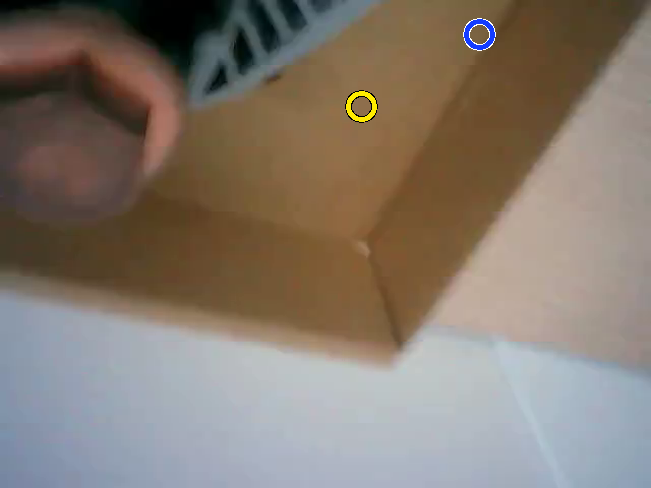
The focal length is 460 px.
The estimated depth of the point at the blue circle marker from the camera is 13cm.
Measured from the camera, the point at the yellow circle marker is 14cm away.
